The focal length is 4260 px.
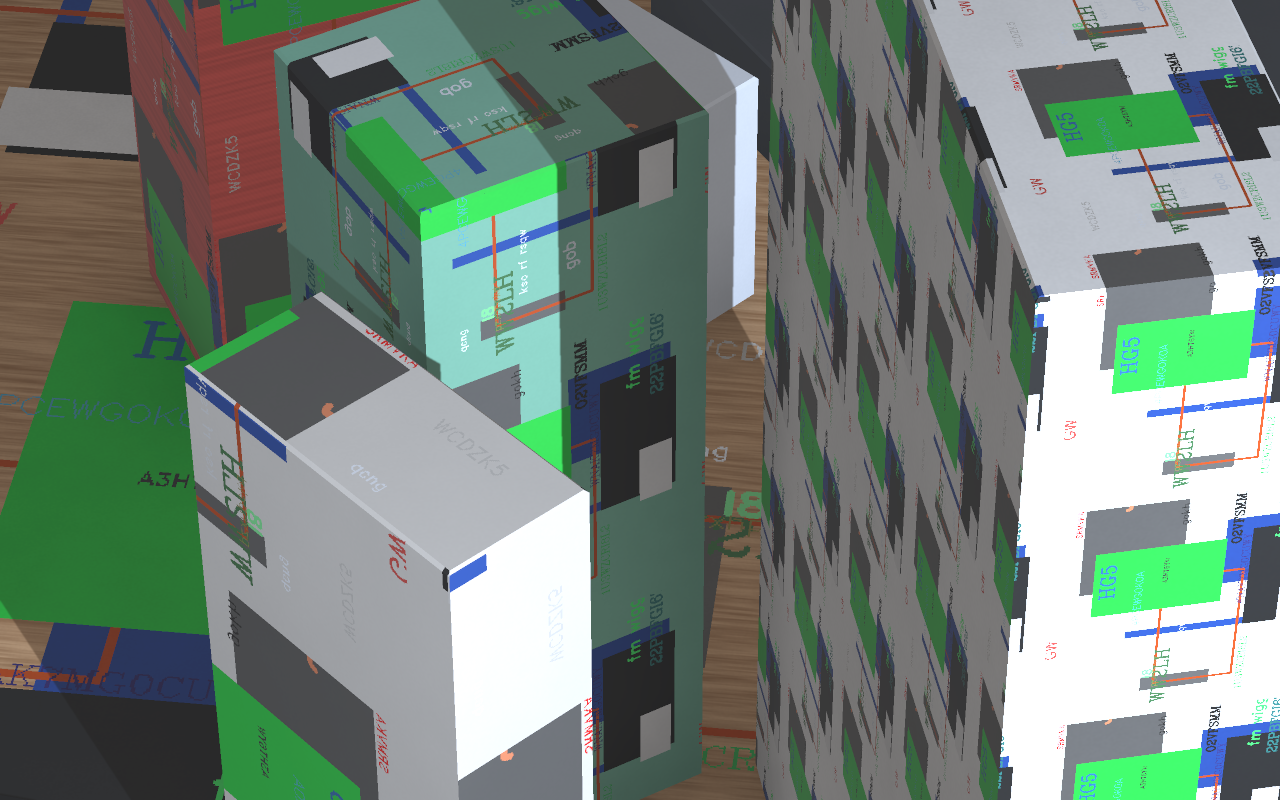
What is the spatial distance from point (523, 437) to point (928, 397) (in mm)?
180

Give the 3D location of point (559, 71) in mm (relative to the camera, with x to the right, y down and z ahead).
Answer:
(-18, -73, 944)

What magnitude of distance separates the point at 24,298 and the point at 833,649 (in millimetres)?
360

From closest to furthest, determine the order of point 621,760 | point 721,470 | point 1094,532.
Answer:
point 1094,532, point 621,760, point 721,470

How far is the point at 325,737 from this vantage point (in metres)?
0.929

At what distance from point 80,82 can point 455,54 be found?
1.202 feet

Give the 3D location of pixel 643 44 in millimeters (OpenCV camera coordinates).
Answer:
(1, -98, 1174)

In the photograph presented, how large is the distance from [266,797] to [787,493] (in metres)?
0.138

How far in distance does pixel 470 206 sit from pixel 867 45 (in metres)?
0.124

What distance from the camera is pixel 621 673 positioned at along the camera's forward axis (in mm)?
1031

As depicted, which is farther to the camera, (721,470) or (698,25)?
(698,25)

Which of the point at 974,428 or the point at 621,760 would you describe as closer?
the point at 974,428

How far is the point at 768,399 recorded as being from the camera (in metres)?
0.987

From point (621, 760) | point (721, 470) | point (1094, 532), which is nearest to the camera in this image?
point (1094, 532)

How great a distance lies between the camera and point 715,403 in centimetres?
118.0

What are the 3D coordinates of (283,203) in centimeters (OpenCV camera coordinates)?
(-9.5, -5.2, 113.1)

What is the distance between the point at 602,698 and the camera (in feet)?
3.389

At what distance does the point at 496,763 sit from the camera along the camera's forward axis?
89.5cm

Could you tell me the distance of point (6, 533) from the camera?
1.140 metres

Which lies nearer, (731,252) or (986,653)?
(986,653)

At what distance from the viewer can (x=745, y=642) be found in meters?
1.108

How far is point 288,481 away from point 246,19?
0.767 ft

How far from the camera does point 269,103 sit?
1108mm
